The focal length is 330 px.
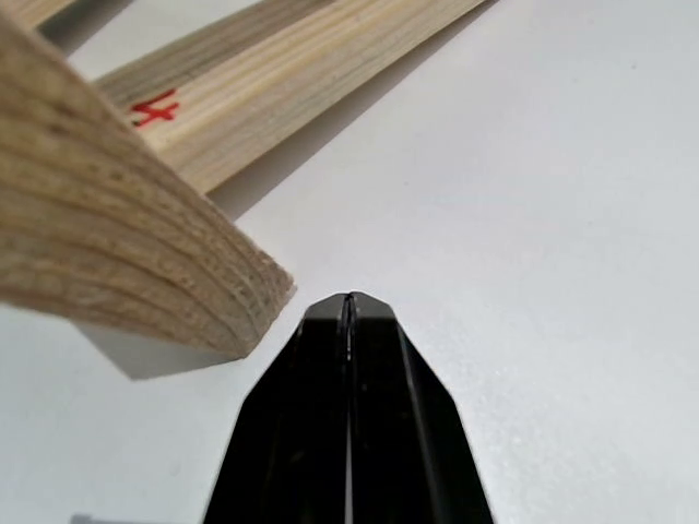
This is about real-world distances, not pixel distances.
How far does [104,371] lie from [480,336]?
116 millimetres

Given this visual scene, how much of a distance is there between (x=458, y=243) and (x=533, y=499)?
7.3 cm

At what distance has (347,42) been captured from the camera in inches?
5.03

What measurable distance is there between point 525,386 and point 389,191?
79 millimetres

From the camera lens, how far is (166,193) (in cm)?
6.4

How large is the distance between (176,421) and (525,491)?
0.093 m

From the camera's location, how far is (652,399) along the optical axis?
87 mm

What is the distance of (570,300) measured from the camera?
101 millimetres

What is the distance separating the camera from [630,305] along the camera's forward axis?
0.323ft

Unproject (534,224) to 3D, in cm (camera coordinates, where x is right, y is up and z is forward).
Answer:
(6.3, 1.9, 11.3)

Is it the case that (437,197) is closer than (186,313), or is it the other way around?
(186,313)

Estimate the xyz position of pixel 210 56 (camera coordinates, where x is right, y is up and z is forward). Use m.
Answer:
(-0.054, 0.088, 0.130)

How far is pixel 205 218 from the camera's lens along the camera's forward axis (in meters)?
0.073

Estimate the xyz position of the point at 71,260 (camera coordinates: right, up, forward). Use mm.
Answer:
(-48, 4, 57)

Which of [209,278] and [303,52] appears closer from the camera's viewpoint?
[209,278]

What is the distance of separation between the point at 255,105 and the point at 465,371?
4.33 inches

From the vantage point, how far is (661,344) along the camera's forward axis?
93mm

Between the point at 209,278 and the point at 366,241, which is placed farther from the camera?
the point at 366,241

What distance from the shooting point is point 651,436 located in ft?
0.271

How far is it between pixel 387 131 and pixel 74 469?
0.155 metres

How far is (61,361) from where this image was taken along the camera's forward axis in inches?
4.18
